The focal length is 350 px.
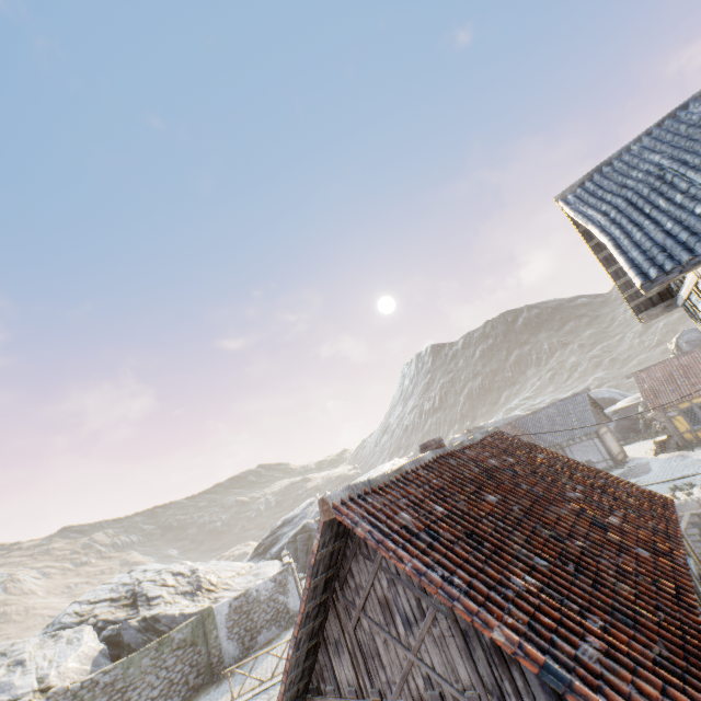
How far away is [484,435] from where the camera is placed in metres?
10.1

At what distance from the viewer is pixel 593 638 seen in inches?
147

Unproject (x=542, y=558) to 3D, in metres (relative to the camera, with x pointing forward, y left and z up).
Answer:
(5.01, -2.75, -2.97)

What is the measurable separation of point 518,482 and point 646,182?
6.11 metres

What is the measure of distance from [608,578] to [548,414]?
30321mm

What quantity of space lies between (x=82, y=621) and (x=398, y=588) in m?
27.7

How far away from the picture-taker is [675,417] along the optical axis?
2461 cm

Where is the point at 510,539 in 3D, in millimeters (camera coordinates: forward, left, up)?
(5289, -2421, -2851)

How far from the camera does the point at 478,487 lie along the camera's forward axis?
6.74 meters

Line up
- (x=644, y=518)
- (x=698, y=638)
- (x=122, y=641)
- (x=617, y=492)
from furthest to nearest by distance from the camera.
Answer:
(x=122, y=641) > (x=617, y=492) > (x=644, y=518) > (x=698, y=638)

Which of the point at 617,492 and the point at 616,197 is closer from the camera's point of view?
the point at 616,197

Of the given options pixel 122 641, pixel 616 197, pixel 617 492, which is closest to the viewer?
pixel 616 197

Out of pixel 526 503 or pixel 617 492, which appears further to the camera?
pixel 617 492

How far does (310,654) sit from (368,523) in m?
3.14

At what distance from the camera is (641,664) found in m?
3.59

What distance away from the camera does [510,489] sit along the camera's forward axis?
22.7ft

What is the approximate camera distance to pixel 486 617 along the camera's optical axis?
12.2 feet

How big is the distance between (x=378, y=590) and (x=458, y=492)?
2162 millimetres

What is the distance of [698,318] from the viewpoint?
7.09 metres

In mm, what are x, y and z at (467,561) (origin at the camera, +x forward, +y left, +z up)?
(4578, -1524, -2754)

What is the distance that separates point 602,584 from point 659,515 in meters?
4.01

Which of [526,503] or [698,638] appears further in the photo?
[526,503]

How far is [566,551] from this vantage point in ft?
17.4
